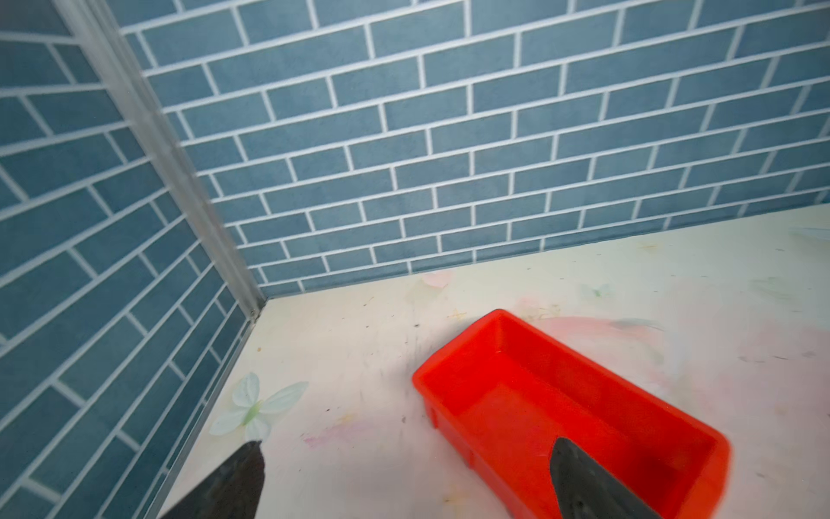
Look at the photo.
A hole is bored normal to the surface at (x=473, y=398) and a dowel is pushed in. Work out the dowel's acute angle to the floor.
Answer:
85°
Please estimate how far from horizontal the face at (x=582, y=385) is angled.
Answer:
86°
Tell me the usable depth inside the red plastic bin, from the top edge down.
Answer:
5.7 centimeters
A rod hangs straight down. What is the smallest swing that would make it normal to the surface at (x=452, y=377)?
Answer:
87°
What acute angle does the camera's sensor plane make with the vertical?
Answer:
31°
